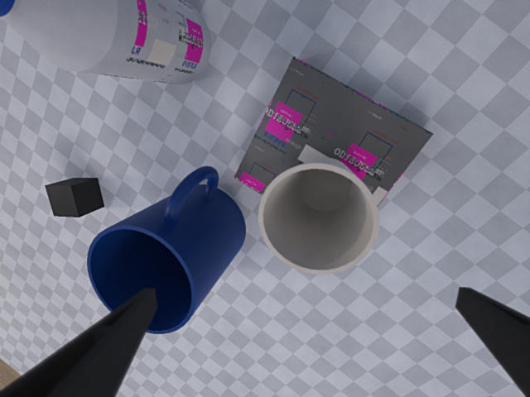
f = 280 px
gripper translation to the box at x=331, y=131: 3.7cm to the right; 4.0cm up; 15.2cm forward
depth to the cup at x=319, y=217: 22.5cm
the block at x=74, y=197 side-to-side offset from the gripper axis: 21.0cm to the left
